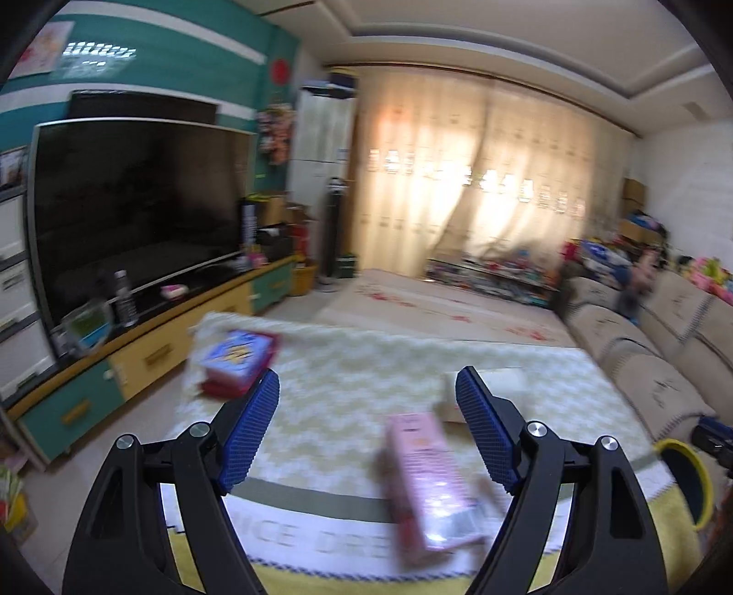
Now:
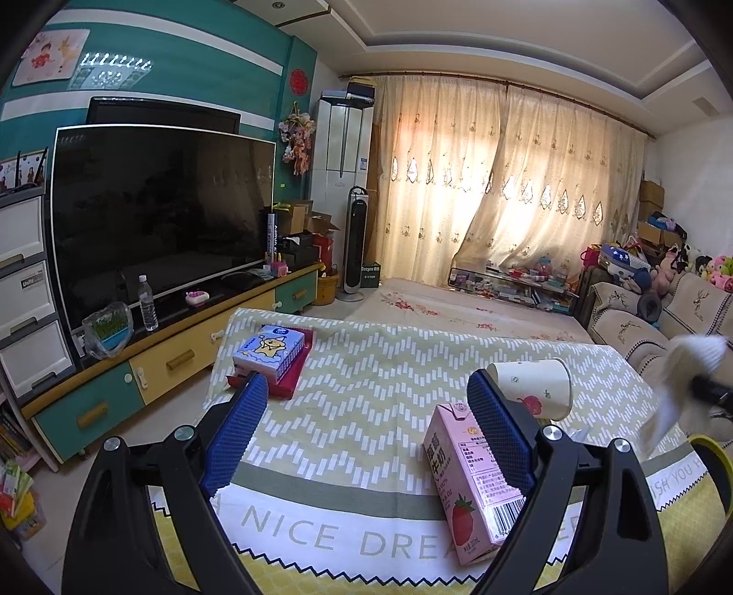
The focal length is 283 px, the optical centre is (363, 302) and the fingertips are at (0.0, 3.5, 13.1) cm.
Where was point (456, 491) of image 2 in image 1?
[404, 497]
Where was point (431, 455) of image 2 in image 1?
[386, 461]
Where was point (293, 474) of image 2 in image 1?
[258, 477]
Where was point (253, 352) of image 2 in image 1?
[220, 359]
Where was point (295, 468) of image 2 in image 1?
[260, 471]
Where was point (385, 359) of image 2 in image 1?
[347, 363]
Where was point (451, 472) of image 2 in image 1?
[400, 479]
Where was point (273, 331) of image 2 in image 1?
[240, 337]
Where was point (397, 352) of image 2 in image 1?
[360, 357]
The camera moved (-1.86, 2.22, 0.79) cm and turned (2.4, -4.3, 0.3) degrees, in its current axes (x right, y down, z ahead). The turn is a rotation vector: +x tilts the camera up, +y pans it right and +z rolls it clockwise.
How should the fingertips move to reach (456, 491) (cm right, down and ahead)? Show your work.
In image 1: (404, 497)
Lens distortion: too large to triangulate
Depth ≈ 14.5 cm
Right of the camera ≈ 6.0 cm
Down from the camera ≈ 12.3 cm
Offset = (right, down, depth) − fingertips = (6.0, 12.3, 14.5) − (0.0, 3.5, 13.1) = (6.0, 8.8, 1.4) cm
If I closed now, would that point be between the fingertips? no
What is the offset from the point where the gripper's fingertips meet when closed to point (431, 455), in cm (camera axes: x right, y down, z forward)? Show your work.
In image 1: (386, 461)
Lens distortion: too large to triangulate
Depth ≈ 19.5 cm
Right of the camera ≈ 5.4 cm
Down from the camera ≈ 12.1 cm
Offset = (right, down, depth) − fingertips = (5.4, 12.1, 19.5) − (0.0, 3.5, 13.1) = (5.4, 8.6, 6.4) cm
If I closed now, would that point be between the fingertips? no
